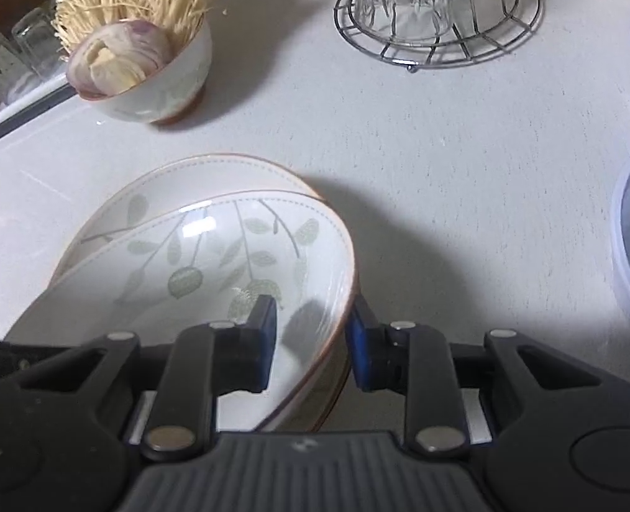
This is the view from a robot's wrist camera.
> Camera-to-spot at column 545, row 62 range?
Roughly 263 millimetres.
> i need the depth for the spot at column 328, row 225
Estimated at 177 millimetres.
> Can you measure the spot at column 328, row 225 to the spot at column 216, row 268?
Roughly 66 millimetres.
